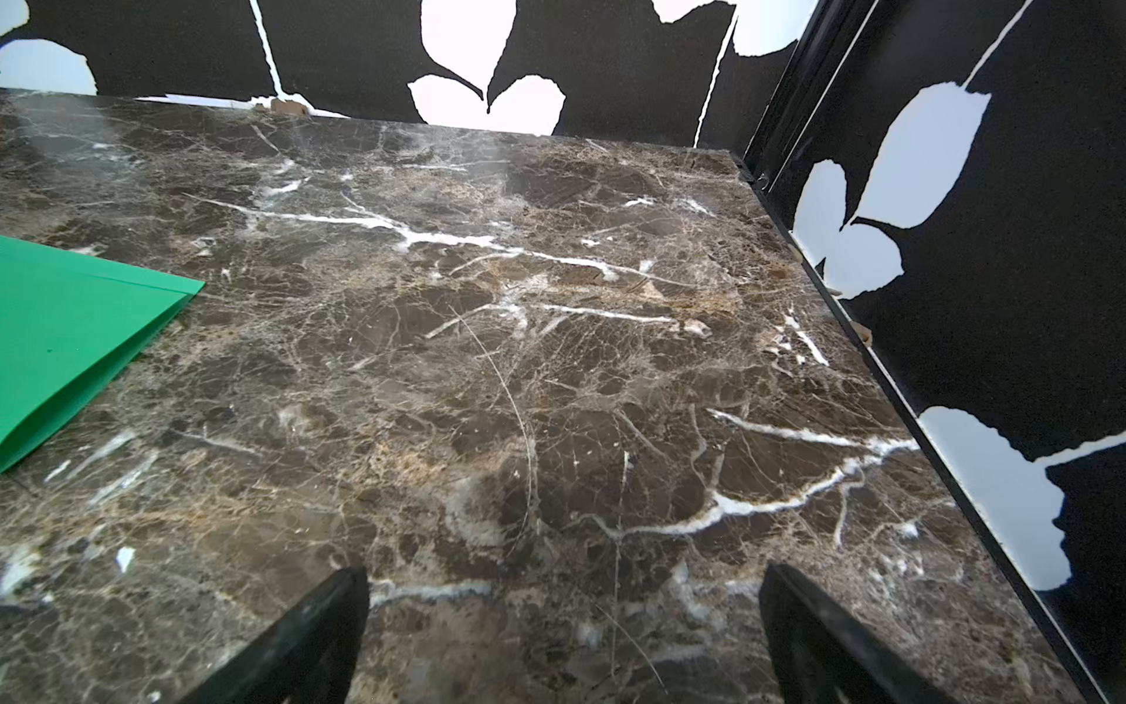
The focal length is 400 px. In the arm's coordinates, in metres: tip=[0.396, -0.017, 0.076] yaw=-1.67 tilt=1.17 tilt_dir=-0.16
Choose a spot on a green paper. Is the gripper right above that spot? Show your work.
Green paper: pixel (107, 311)
Going straight down, the gripper lands at: (533, 630)
Gap right in the image: about -0.210 m
Gap up in the image: about 0.114 m
Image right, in the arm's axes = (cos(yaw), sin(yaw)) = (cos(-1.67), sin(-1.67)) = (-0.099, -0.995)
Image up, in the arm's axes = (-sin(yaw), cos(yaw)) = (0.995, -0.099)
Move = gap right * image right + gap up * image up = -0.210 * (-0.099, -0.995) + 0.114 * (0.995, -0.099) = (0.134, 0.198) m
New position = tip + move = (0.396, -0.017) + (0.134, 0.198) = (0.530, 0.181) m
Distance to move = sqrt(0.134^2 + 0.198^2) = 0.239 m
Lined up (within 0.02 m)? 0.239 >= 0.02, so no
